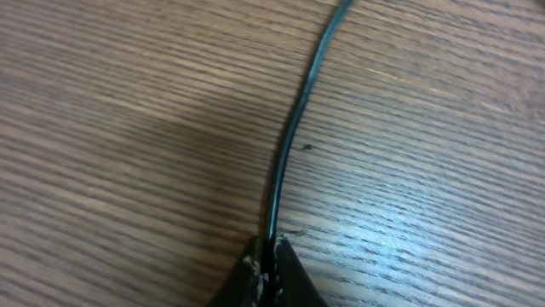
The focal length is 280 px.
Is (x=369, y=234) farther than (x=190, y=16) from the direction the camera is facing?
No

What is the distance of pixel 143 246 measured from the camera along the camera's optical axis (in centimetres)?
10.6

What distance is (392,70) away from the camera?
119 millimetres

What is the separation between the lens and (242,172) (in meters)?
0.111

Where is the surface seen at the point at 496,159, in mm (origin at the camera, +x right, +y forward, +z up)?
(89, 109, -2)

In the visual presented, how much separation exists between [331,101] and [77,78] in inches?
4.43

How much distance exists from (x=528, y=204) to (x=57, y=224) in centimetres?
18.4

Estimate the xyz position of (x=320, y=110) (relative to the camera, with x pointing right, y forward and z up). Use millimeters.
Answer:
(20, 116, 18)

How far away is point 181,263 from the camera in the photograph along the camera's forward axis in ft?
0.343

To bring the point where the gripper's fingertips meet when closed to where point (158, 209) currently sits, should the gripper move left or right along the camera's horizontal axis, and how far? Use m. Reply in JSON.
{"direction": "left", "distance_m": 0.044}

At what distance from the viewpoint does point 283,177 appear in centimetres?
11.0

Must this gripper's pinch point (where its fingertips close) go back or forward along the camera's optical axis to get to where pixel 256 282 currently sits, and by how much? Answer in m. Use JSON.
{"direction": "back", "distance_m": 0.029}

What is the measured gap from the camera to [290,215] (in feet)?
0.352

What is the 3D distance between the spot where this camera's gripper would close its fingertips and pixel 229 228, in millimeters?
20

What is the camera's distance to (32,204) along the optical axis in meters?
0.111

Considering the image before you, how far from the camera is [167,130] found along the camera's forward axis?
0.381 feet

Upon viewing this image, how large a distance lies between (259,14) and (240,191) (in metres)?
0.081

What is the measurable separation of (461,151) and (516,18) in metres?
0.069

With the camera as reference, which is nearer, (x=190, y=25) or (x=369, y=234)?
(x=369, y=234)

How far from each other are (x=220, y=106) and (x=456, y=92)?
3.94 inches

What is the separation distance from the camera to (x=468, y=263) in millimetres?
102

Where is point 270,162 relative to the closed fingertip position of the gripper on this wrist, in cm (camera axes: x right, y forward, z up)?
(0.0, 1.7, 3.0)

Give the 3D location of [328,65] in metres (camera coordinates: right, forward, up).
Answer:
(0.024, 0.120, 0.039)

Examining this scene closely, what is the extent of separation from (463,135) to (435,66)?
3.2cm
